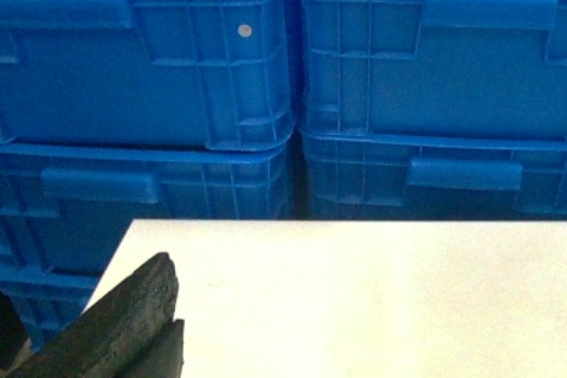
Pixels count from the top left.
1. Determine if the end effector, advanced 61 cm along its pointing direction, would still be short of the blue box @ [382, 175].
no
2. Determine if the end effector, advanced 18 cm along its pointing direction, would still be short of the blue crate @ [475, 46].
yes
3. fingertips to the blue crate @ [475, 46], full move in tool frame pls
It's 0.089 m to the right, 0.106 m down and 0.362 m forward.
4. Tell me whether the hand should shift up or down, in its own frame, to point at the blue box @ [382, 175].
To aim directly at the blue box @ [382, 175], the end effector must shift, in its own frame, down.
